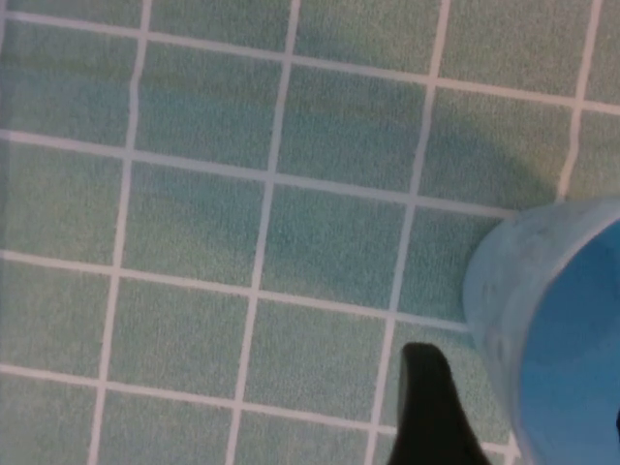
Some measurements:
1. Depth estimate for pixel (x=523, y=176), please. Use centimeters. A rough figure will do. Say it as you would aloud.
Twenty centimetres
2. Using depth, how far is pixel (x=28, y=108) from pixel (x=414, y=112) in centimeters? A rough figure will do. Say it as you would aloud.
Thirteen centimetres
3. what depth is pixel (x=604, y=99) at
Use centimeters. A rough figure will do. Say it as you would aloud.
Nineteen centimetres
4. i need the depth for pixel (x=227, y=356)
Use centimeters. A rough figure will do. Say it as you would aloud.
Twenty-one centimetres
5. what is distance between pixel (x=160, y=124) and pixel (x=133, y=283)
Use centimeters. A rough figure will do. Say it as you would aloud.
Six centimetres
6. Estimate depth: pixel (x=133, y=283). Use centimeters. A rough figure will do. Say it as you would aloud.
Twenty-one centimetres
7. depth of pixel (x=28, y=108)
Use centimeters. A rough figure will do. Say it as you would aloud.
Twenty centimetres
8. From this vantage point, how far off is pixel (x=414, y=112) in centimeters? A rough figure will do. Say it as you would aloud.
Twenty centimetres
